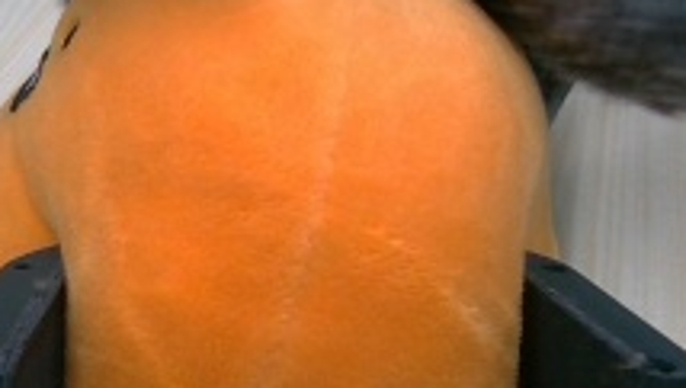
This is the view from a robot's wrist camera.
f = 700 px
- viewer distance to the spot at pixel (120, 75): 9 cm
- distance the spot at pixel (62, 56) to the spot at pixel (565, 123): 20 cm
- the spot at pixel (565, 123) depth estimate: 26 cm
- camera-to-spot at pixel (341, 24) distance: 9 cm
